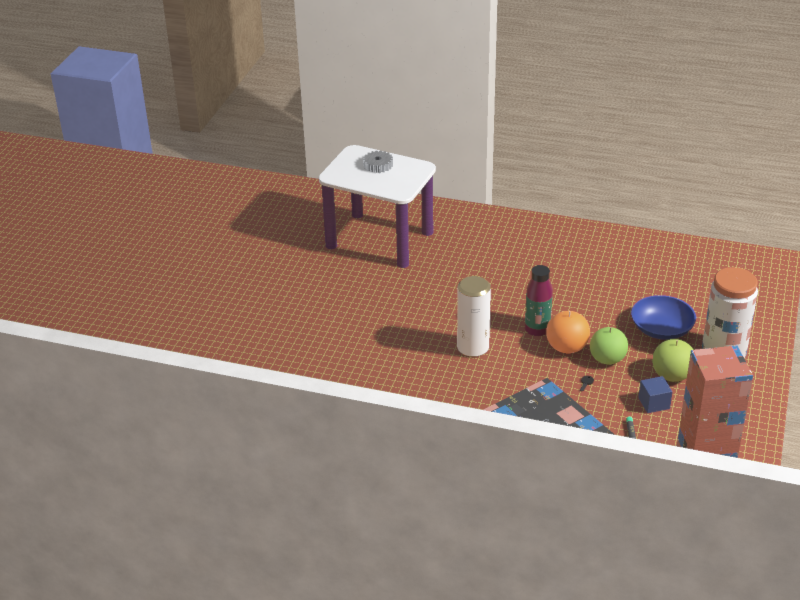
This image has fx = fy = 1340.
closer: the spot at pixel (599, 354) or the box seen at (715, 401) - The box seen at (715, 401).
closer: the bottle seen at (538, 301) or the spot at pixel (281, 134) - The bottle seen at (538, 301).
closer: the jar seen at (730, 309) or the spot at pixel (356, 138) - The jar seen at (730, 309).
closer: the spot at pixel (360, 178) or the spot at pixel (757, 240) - The spot at pixel (360, 178).
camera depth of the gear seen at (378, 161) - 8 feet.
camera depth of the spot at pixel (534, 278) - 7 feet.
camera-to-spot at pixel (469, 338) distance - 7 feet.
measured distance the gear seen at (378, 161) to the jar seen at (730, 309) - 2 feet.
